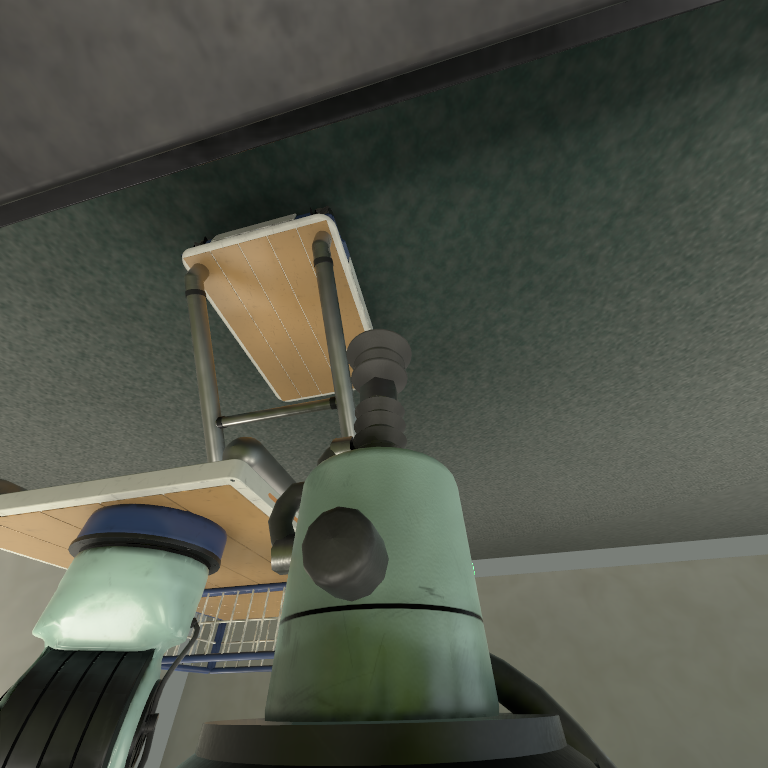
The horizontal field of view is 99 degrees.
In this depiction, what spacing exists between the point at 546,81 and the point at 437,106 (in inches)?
11.15

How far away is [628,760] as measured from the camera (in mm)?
2973

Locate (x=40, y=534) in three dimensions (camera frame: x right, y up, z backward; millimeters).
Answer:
(-485, -212, -456)

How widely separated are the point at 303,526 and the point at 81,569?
1.498 ft

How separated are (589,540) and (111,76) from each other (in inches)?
167.60

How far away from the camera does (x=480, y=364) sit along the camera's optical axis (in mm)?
1550

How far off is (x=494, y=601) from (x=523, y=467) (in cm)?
278.7

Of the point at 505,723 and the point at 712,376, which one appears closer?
the point at 505,723

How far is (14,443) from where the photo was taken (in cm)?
195.2

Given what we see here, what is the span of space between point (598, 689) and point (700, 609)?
144.7cm

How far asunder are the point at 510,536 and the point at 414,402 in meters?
2.29

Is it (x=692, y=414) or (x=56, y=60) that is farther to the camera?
(x=692, y=414)

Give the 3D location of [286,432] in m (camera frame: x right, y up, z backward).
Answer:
(-0.577, -0.287, -1.914)

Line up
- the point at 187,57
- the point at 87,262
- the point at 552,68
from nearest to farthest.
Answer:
the point at 187,57 → the point at 552,68 → the point at 87,262

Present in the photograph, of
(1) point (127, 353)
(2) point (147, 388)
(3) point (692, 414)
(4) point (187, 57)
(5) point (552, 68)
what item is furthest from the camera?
(3) point (692, 414)

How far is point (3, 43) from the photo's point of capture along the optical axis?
280 millimetres

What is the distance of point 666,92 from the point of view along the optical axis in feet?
2.83

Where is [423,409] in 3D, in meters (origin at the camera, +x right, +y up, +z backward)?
(0.218, -0.141, -1.783)

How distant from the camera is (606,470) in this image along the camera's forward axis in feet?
7.52

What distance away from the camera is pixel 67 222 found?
1070mm

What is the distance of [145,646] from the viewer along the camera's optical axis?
0.35 meters

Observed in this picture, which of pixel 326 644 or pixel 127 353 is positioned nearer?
pixel 326 644

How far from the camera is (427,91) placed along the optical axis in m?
0.36
